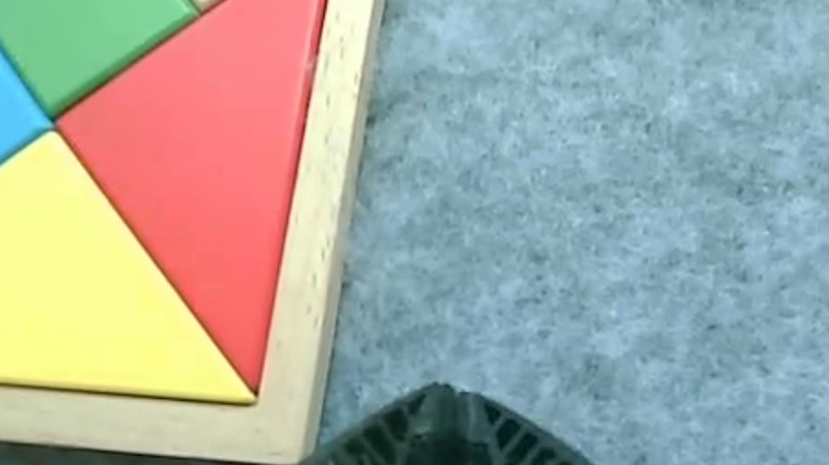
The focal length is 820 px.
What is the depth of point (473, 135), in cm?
16.4
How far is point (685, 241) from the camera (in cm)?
15.6
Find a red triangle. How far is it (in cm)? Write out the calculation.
Pixel: (188, 139)
Edges: (61, 119), (297, 160)
Apparent span = √((297 − 61)² + (160 − 119)²) = 240 px
True span ≈ 4.6 cm
Distance from the camera = focal length × true span ÷ apparent span = 820 × 4.6 ÷ 240 = 15.7 cm
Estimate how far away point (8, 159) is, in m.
0.155
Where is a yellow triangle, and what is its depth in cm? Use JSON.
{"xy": [31, 285], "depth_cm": 14.8}
